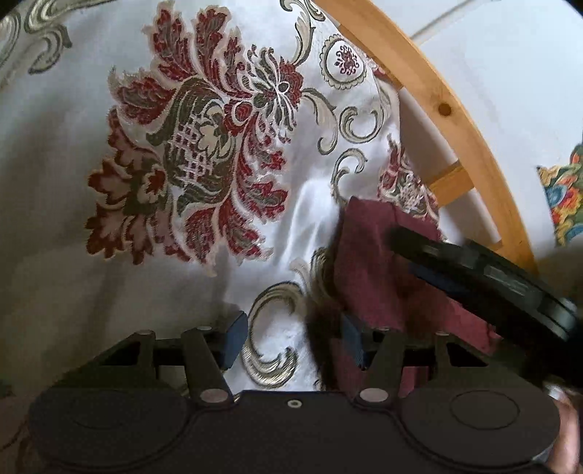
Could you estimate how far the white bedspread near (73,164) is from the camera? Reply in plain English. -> It's 8 cm away.
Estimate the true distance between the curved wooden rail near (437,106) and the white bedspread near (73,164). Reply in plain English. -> Somewhere around 39 cm.
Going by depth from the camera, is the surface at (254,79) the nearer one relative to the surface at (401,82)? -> Yes
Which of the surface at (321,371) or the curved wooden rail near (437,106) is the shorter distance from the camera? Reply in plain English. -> That would be the surface at (321,371).
